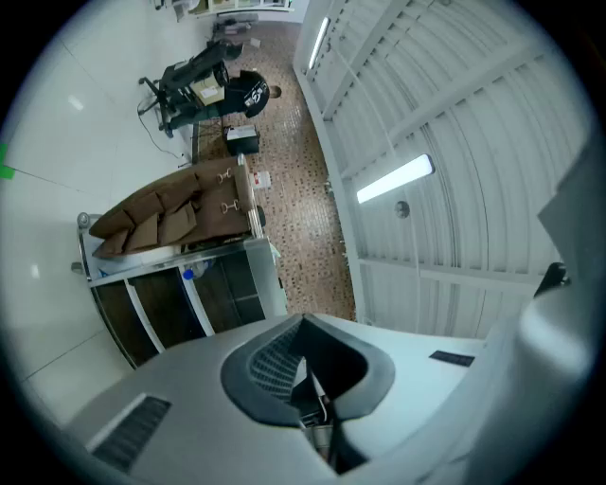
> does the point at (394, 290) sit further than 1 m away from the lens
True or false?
true
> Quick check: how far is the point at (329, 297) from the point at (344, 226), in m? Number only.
1.93
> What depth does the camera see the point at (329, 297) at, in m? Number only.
3.49
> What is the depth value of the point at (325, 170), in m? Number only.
3.84
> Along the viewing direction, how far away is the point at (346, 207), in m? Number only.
3.87
